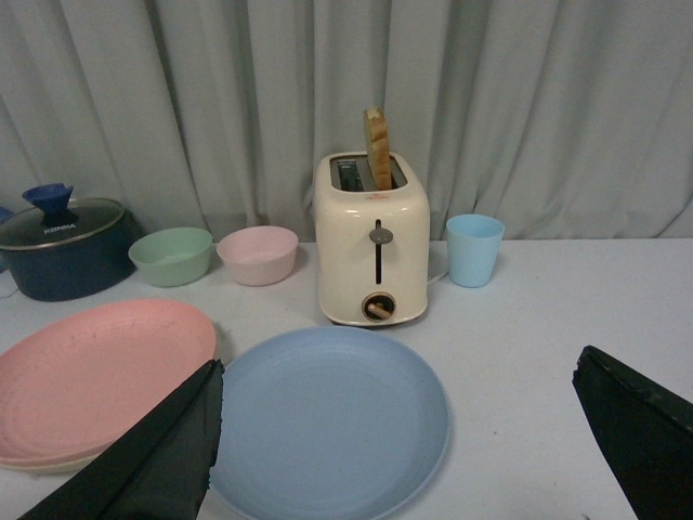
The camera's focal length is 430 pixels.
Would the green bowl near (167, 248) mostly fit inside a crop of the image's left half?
yes

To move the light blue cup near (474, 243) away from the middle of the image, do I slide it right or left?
right

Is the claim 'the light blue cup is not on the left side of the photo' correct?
yes

